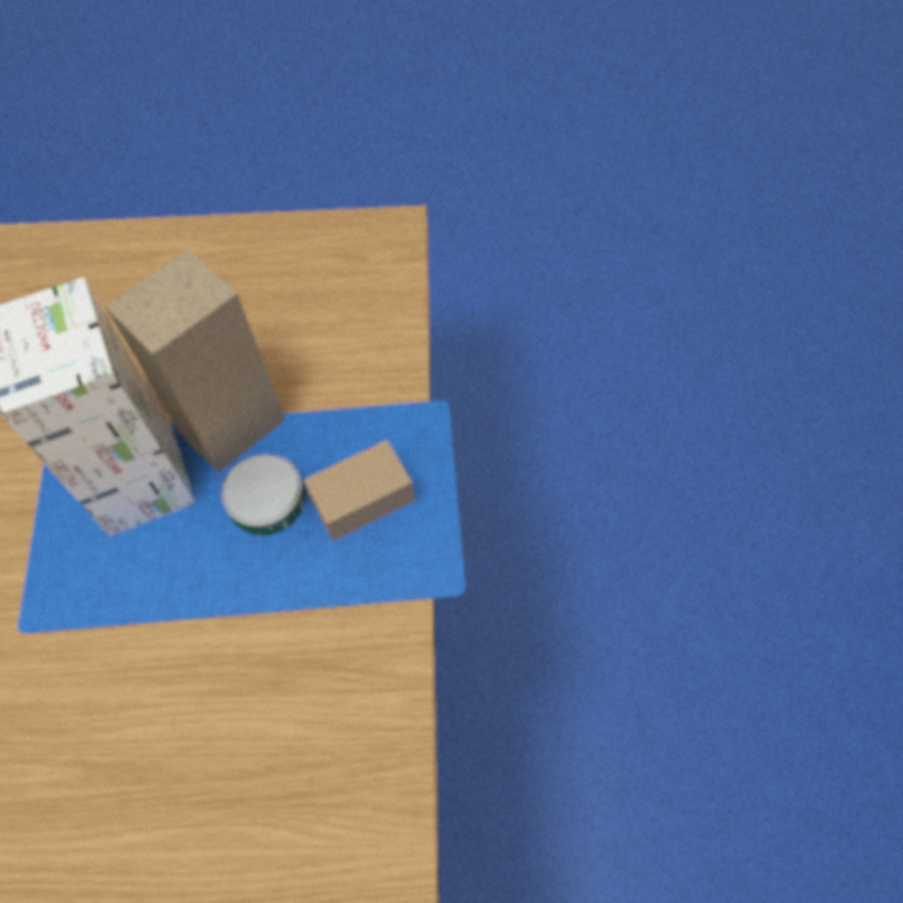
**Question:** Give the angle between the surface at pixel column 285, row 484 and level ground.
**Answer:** 2°

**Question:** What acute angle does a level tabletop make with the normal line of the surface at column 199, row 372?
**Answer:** 0°

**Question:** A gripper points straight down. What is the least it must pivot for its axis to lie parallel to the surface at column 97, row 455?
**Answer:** 0°

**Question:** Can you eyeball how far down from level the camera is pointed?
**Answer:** 61°

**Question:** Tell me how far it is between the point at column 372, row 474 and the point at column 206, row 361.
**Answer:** 20.6 centimetres

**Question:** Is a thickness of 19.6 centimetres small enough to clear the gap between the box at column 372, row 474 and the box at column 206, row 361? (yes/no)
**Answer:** No

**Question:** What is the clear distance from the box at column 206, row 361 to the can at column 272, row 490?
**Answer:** 2.4 centimetres

